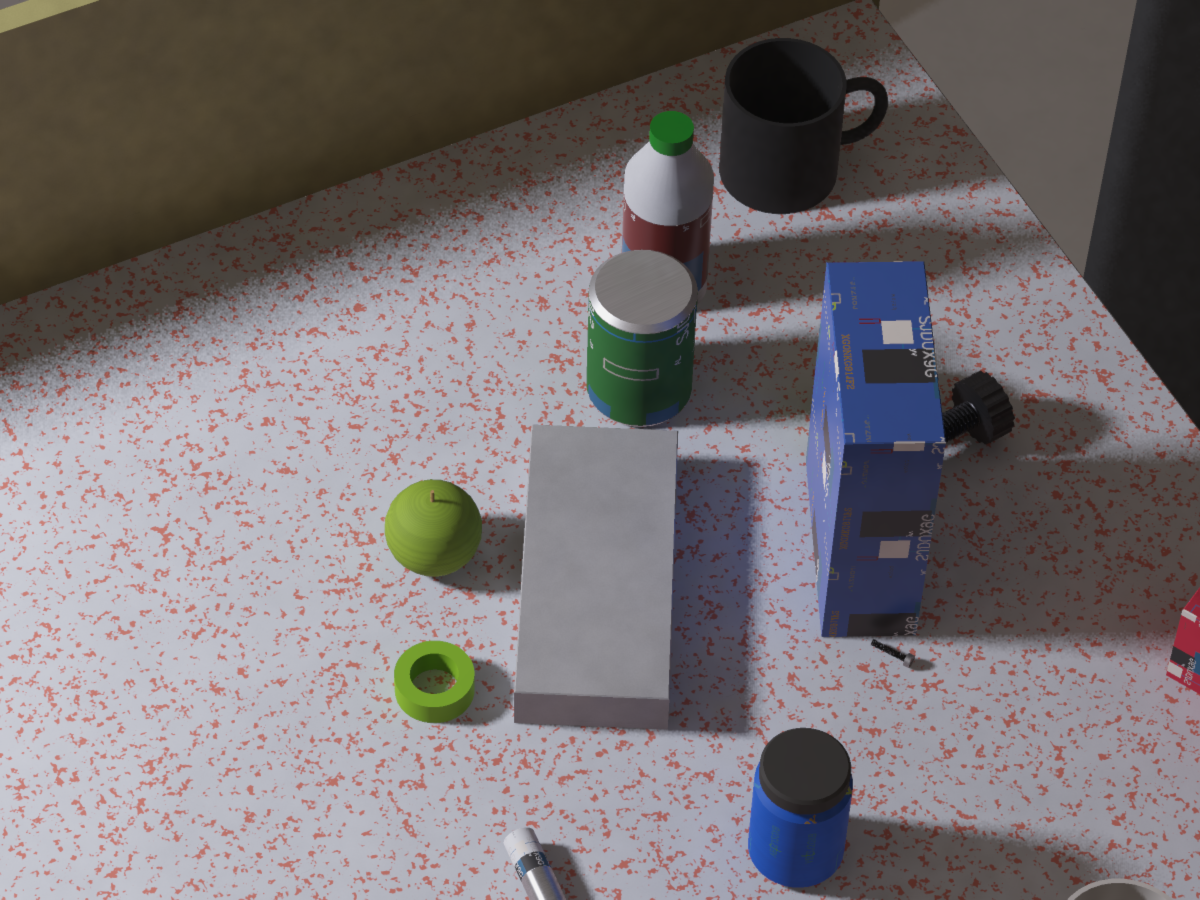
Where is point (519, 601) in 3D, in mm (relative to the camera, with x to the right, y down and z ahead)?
(-54, 101, 2408)

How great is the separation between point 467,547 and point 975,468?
1.195 ft

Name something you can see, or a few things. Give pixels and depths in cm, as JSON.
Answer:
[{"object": "jar", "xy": [800, 807], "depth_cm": 219.9}, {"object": "bolt", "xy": [979, 409], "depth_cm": 247.2}]

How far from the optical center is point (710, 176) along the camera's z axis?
2485 mm

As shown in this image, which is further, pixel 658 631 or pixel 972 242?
pixel 972 242

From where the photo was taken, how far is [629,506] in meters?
2.412

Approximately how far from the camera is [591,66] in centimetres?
266.9

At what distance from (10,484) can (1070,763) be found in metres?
0.742

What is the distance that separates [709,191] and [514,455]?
0.227m

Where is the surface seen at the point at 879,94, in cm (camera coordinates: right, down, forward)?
(20.3, -25.8, 260.5)

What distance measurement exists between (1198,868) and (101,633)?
0.733m

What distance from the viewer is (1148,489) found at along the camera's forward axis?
2476 millimetres

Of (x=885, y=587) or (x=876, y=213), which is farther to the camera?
(x=876, y=213)

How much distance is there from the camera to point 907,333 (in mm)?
2282

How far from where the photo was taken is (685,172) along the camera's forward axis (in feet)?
8.082

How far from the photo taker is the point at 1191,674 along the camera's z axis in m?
2.362

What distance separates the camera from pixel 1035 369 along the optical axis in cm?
253.9

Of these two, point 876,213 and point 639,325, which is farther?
point 876,213
